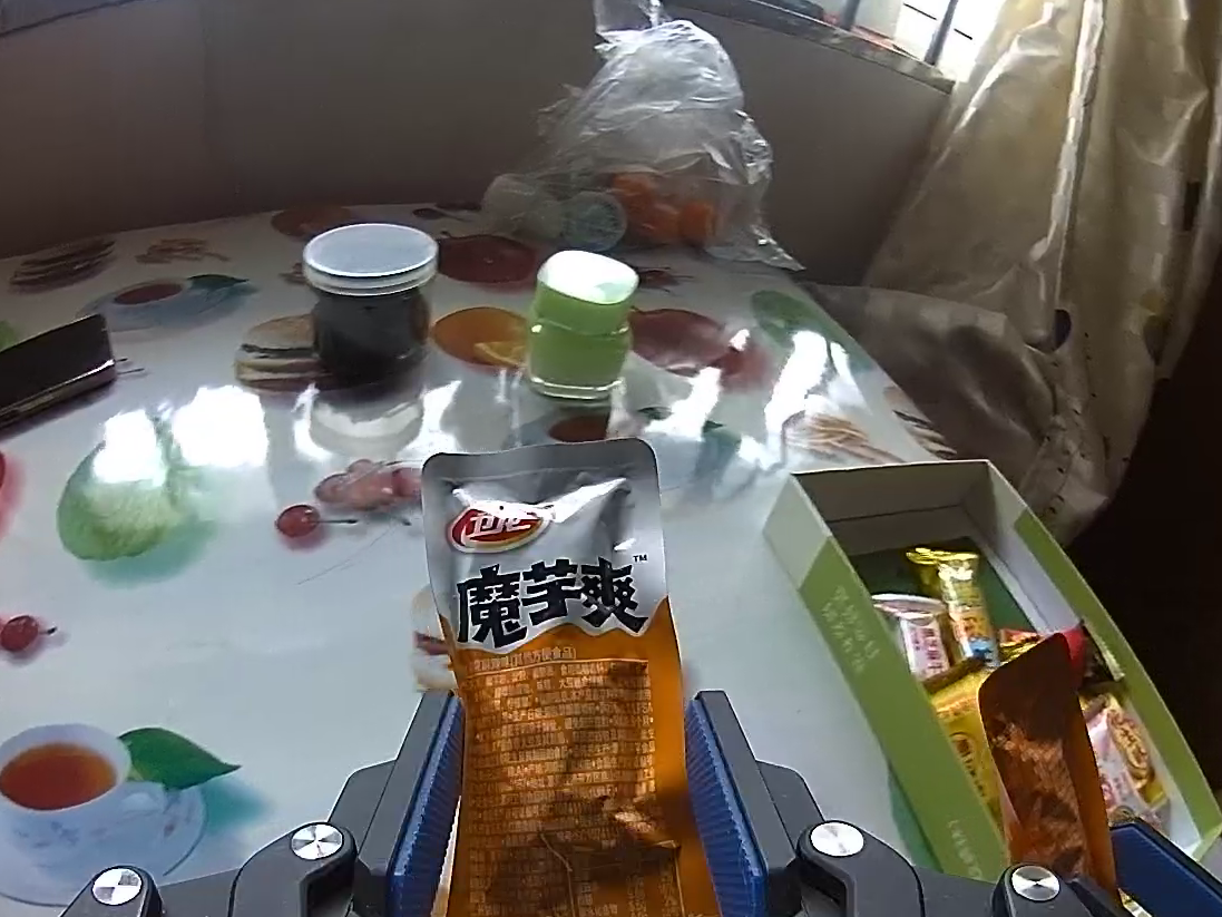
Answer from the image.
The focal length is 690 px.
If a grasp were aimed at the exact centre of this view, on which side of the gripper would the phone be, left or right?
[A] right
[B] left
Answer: [B] left
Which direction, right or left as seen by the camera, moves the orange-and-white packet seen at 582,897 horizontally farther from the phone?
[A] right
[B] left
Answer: [A] right
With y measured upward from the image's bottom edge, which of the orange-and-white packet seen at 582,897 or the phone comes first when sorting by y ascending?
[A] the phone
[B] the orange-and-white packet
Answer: [B] the orange-and-white packet
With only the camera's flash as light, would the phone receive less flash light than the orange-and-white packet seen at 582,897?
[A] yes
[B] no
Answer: [A] yes
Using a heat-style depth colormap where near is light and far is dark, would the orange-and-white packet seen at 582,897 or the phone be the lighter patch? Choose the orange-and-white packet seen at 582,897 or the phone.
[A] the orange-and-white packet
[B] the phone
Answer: [A] the orange-and-white packet
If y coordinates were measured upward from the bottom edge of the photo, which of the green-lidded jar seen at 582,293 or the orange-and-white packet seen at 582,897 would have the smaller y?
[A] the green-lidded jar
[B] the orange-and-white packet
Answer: [B] the orange-and-white packet
